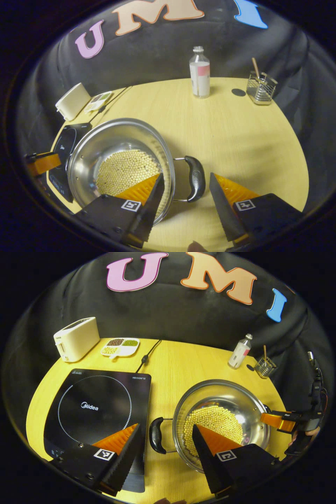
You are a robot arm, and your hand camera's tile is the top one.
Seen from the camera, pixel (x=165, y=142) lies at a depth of 6.9 inches.
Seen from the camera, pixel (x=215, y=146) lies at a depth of 9.0 inches.
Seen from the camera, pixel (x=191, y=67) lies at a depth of 11.0 inches.
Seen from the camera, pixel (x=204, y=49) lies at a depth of 13.2 inches.
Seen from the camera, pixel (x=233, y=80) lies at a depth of 15.7 inches.
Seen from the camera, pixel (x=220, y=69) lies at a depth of 15.9 inches.
